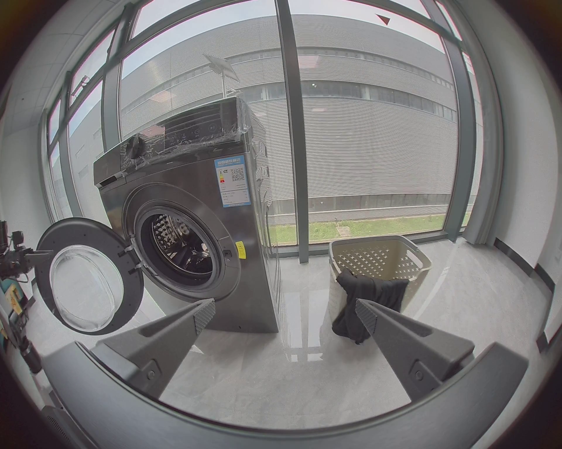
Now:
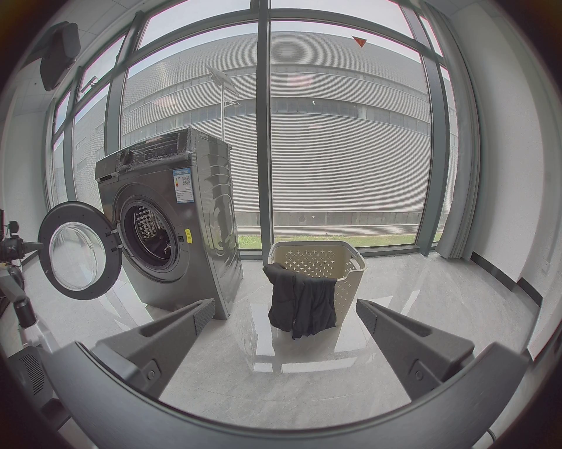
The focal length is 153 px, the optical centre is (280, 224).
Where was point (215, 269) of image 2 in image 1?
[269, 282]
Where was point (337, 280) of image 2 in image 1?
[409, 281]
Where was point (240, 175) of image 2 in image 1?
[269, 164]
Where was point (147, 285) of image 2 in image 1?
[180, 306]
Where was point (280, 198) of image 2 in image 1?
[315, 188]
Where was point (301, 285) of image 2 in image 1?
[379, 291]
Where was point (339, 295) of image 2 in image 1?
[406, 295]
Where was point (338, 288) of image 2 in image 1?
[407, 289]
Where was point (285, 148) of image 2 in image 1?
[320, 132]
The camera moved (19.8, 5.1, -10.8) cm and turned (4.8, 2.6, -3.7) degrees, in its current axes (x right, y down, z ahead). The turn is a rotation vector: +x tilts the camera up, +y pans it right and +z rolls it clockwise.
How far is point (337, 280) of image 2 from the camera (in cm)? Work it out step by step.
Same point in image 1: (409, 281)
Lens distortion: too large to triangulate
Estimated depth: about 50.8 cm
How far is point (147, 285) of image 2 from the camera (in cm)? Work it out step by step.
Same point in image 1: (180, 306)
Lens distortion: too large to triangulate
Estimated depth: about 59.5 cm
